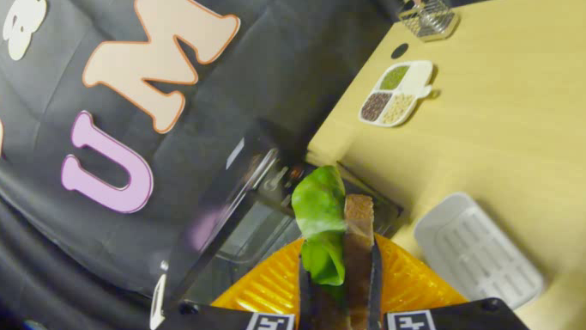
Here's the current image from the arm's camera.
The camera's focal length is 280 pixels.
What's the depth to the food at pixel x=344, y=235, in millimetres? 129 mm or so.
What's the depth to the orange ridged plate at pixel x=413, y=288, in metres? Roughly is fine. The depth is 0.09 m.
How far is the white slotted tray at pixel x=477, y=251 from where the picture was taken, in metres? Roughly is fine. It's 0.21 m away.
